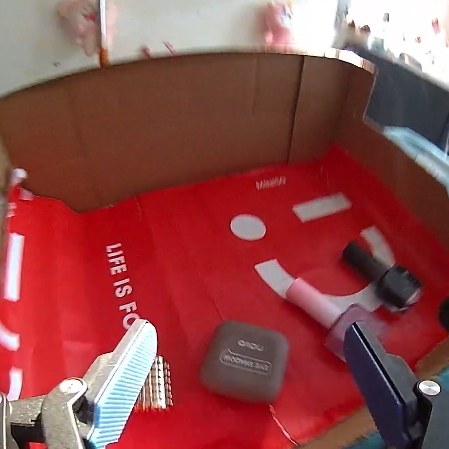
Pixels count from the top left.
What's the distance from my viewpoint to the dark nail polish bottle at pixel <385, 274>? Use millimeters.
about 224 millimeters
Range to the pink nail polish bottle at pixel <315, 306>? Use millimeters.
about 205 millimeters
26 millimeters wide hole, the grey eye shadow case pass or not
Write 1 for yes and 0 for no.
0
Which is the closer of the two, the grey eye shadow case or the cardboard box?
the grey eye shadow case
